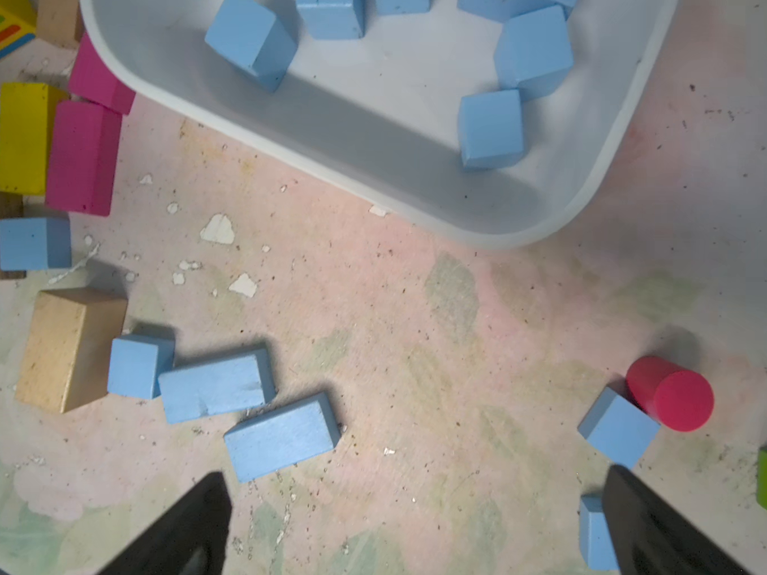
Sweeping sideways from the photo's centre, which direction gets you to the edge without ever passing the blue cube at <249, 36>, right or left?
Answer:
right
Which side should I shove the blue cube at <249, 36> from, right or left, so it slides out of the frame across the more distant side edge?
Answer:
left
